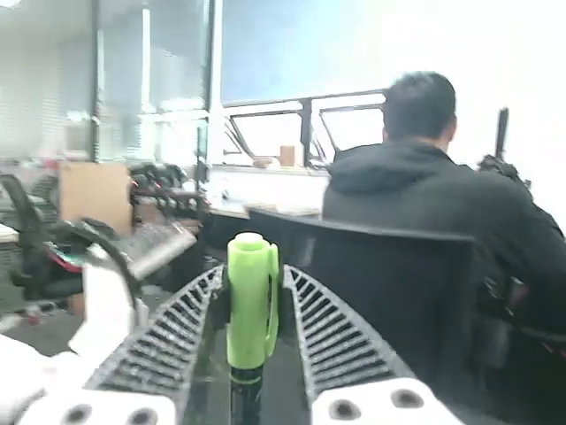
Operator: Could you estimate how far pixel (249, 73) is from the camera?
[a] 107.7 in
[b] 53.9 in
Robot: [a]
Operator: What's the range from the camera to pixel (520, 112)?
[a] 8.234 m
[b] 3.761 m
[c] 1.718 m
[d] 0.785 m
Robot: [c]
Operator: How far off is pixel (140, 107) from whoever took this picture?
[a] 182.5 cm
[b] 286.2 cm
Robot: [b]
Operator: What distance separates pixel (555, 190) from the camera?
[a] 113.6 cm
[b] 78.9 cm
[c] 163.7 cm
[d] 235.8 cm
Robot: [c]
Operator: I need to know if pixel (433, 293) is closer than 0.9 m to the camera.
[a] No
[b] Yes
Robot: [b]
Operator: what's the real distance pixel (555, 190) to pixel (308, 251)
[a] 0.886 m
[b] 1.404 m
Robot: [b]
